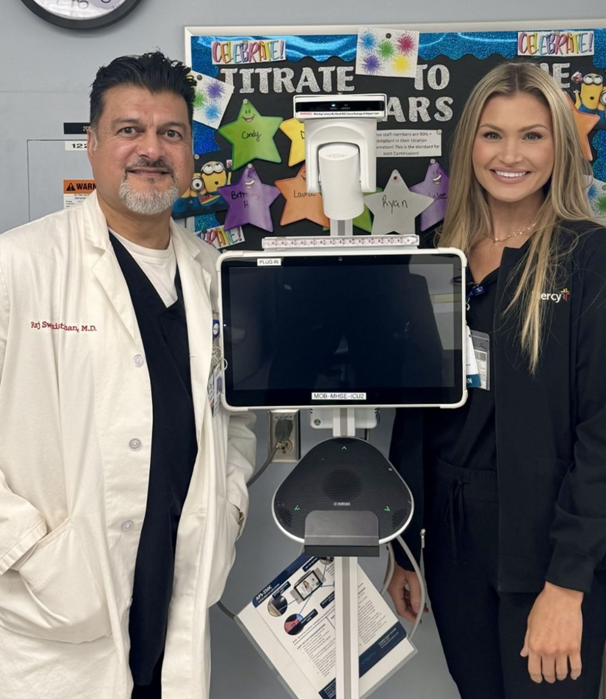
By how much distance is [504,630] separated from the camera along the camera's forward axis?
1544 millimetres

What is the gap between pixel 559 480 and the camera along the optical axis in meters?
1.49

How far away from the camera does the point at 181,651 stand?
1567 millimetres

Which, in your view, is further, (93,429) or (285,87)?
(285,87)

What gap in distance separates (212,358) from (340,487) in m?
0.33

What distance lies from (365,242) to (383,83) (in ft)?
2.22

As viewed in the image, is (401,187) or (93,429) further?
(401,187)

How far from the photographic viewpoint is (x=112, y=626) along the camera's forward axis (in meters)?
1.50

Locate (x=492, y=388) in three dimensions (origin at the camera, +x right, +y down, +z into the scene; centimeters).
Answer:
(32, 6, 154)

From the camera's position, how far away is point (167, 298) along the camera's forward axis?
168cm

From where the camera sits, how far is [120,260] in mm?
1641

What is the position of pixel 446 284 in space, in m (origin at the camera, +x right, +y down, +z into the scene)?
(0.22, -0.10, 1.45)

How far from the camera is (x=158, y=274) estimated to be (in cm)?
168

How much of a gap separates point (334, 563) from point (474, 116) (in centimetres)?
80

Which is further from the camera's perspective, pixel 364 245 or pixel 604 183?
pixel 604 183

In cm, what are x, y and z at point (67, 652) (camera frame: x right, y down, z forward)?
(-38, 49, 152)

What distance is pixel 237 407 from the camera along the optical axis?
151 centimetres

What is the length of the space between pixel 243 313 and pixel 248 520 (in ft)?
2.34

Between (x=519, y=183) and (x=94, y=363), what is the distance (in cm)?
76

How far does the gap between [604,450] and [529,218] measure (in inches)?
17.4

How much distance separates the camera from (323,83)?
6.53 ft
